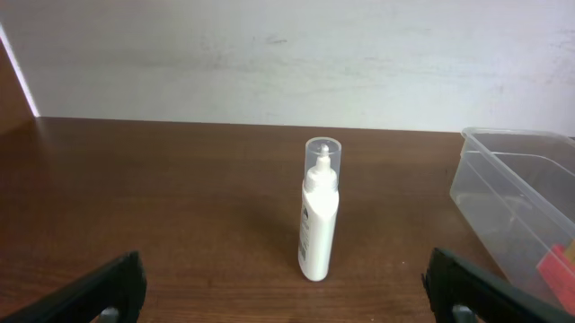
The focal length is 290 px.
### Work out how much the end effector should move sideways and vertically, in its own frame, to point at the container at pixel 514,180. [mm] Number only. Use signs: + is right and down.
(223, 70)

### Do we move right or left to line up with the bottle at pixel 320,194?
right

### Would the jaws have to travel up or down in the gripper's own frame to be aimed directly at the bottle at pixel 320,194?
down

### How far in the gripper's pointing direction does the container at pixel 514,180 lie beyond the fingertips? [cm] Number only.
17.8

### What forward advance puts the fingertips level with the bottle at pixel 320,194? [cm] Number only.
13.8

